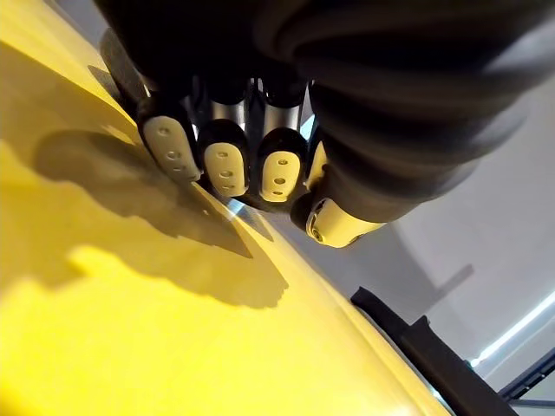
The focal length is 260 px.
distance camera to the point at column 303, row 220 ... 4.9 in.
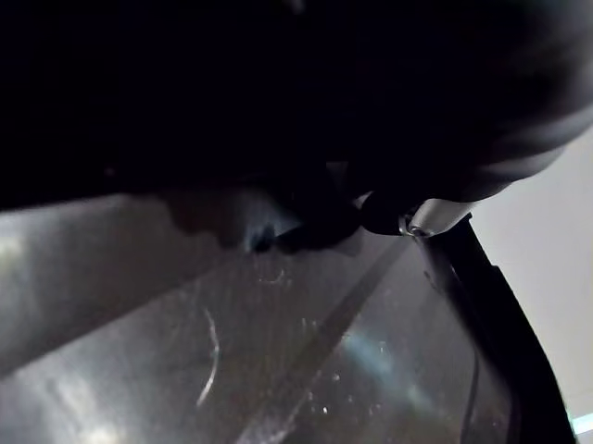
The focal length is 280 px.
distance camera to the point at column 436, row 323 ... 5.8 in.
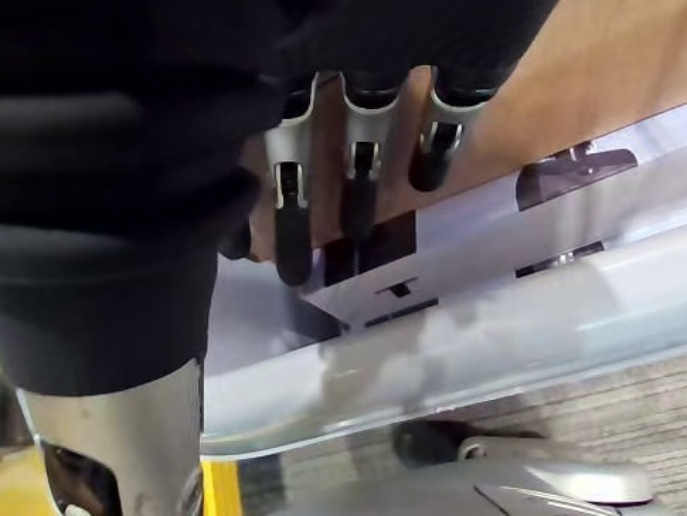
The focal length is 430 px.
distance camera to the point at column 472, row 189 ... 7.4 in.
